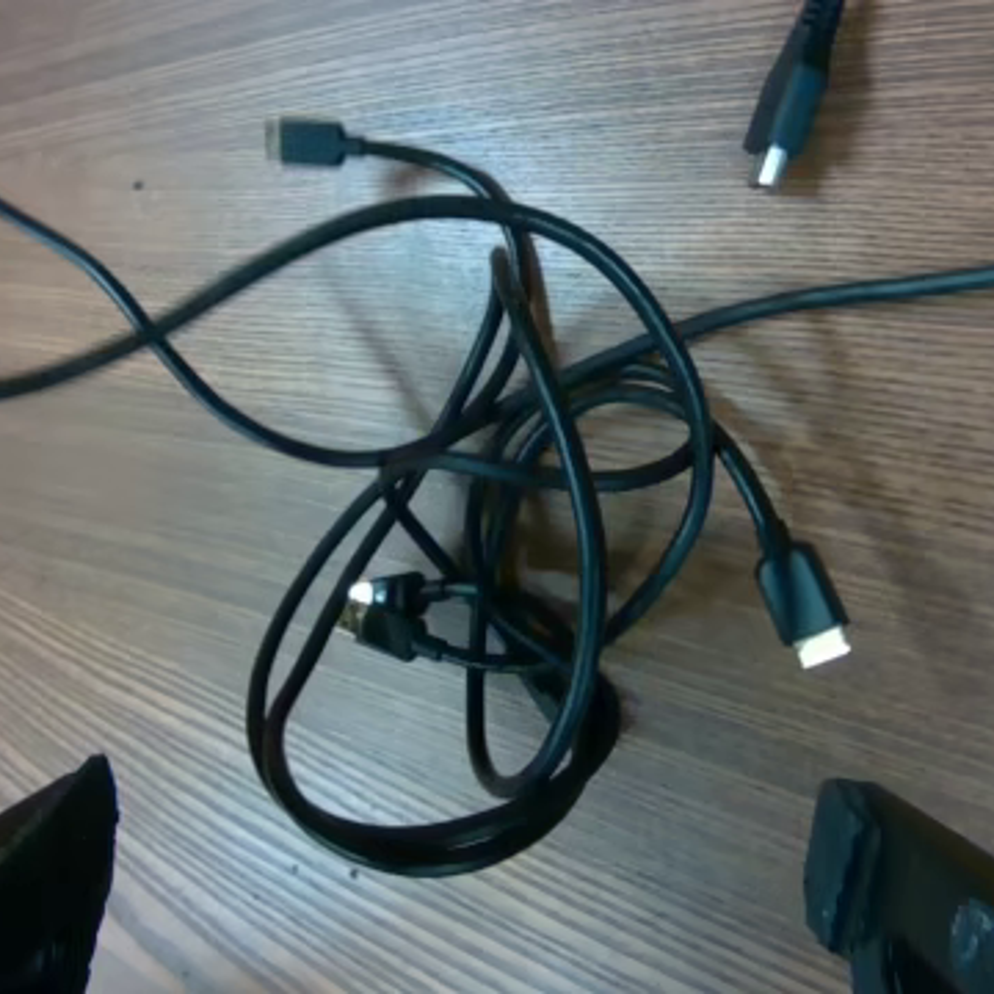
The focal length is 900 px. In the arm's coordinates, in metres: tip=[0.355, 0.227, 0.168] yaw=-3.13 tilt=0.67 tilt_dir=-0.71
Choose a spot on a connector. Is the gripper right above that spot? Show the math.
Connector: pixel (799, 592)
Going straight down, the gripper lands at: (794, 627)
Error right in the image ≈ 0.001 m
Error up in the image ≈ 0.009 m
Image right, in the arm's axes = (cos(yaw), sin(yaw)) = (cos(-3.13), sin(-3.13)) = (-1.000, -0.012)
Image up, in the arm's axes = (-sin(yaw), cos(yaw)) = (0.012, -1.000)
Move = error right × image right + error up × image up = 0.001 × (-1.000, -0.012) + 0.009 × (0.012, -1.000) = (-0.001, -0.009) m
New position = tip + move = (0.355, 0.227) + (-0.001, -0.009) = (0.354, 0.218) m
Distance to move = √((-0.001)² + (-0.009)²) = 0.009 m
Lined up (within 0.02 m)? 0.009 < 0.02, so yes
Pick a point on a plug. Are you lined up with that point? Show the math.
Plug: pixel (307, 142)
Going straight down, the gripper lands at: (794, 627)
Error right in the image ≈ -0.180 m
Error up in the image ≈ 0.166 m
Image right, in the arm's axes = (cos(yaw), sin(yaw)) = (cos(-3.13), sin(-3.13)) = (-1.000, -0.012)
Image up, in the arm's axes = (-sin(yaw), cos(yaw)) = (0.012, -1.000)
Move = error right × image right + error up × image up = -0.180 × (-1.000, -0.012) + 0.166 × (0.012, -1.000) = (0.182, -0.164) m
New position = tip + move = (0.355, 0.227) + (0.182, -0.164) = (0.537, 0.063) m
Distance to move = √(0.182² + (-0.164)²) = 0.245 m
Lined up (within 0.02 m)? 0.245 ≥ 0.02, so no
